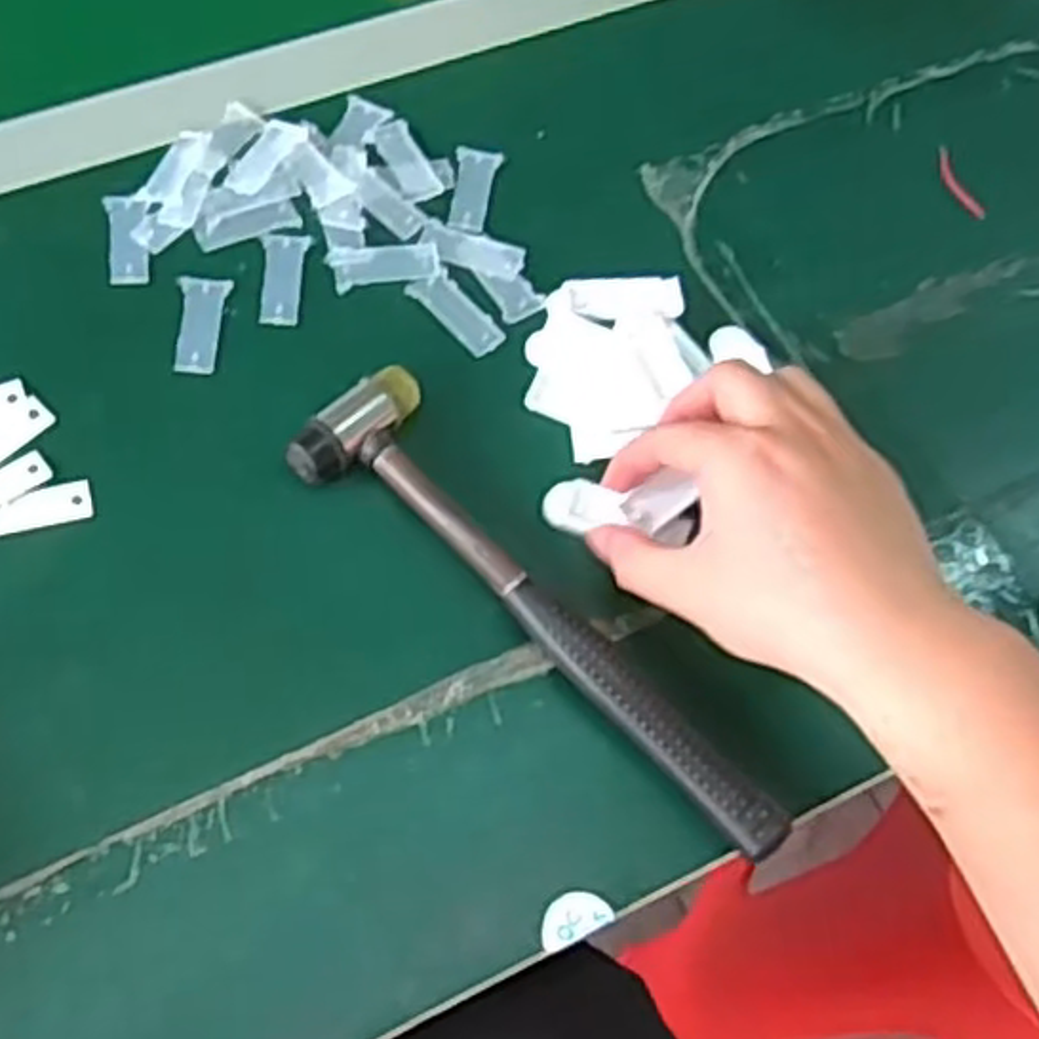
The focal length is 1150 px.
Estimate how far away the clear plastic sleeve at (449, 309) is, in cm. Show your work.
Edge pixels: (420, 280), (496, 350)
Actual span ≈ 4.7 cm
Span in the image = sqrt((496 - 420)^2 + (350 - 280)^2) = 103 px
Depth = focal length * actual span / span in the image = 1150 * 4.7 / 103 = 52.5 cm
